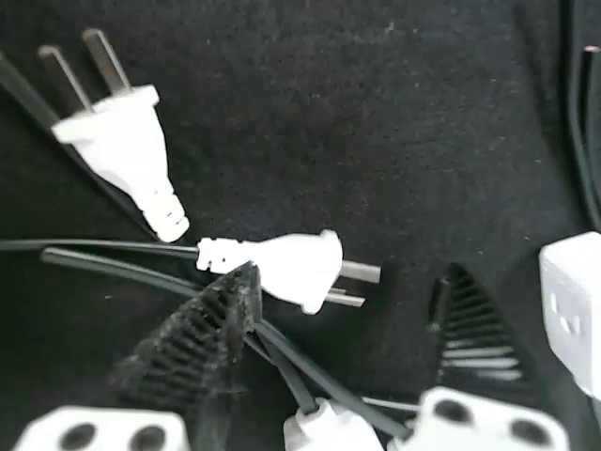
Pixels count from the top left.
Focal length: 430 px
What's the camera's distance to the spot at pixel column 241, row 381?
Approximately 14.7 centimeters.
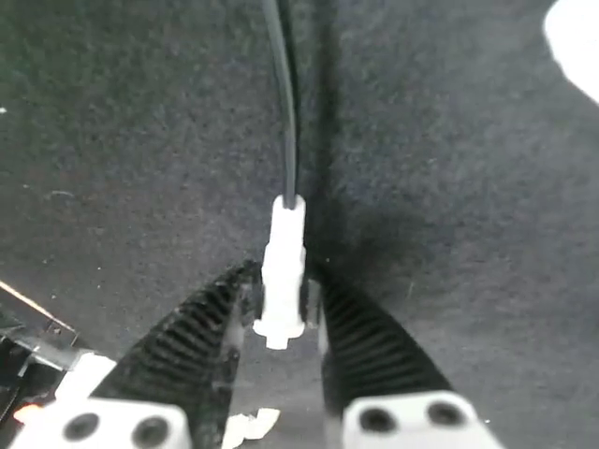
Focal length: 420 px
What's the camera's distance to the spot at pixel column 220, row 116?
Approximately 10.5 centimeters.
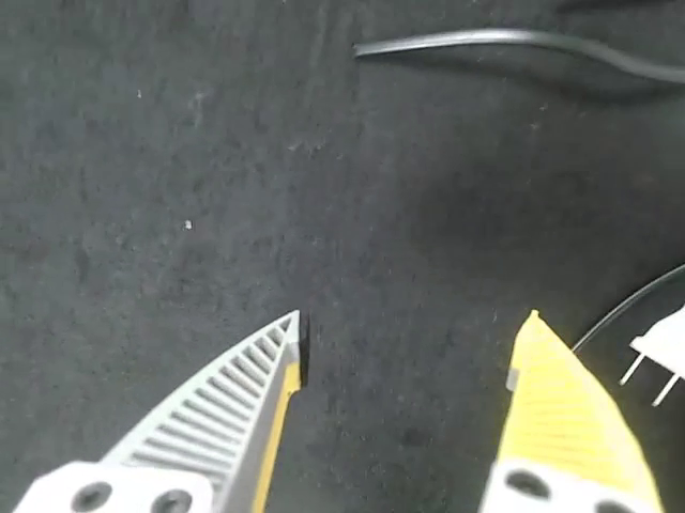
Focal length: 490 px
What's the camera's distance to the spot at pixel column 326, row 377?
Approximately 19.8 centimeters.
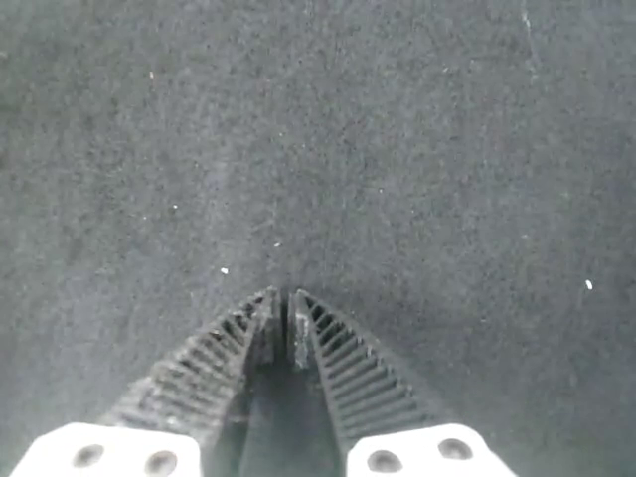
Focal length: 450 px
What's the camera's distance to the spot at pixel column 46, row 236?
Approximately 13.5 centimeters.
